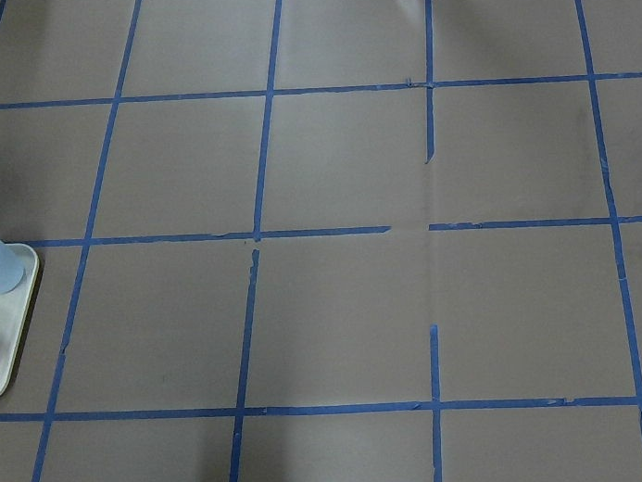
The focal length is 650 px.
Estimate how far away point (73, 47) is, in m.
1.051
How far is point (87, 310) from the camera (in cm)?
86.5
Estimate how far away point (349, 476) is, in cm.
75.8
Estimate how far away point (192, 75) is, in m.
1.016
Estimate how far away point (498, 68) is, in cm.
98.9
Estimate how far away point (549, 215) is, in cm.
88.0
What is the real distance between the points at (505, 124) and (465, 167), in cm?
9.3
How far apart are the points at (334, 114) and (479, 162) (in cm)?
23.2
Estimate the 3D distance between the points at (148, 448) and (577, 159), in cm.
67.2
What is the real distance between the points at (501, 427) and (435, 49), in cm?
57.4
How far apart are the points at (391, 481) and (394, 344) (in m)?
0.163
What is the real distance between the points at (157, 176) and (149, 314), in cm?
21.1
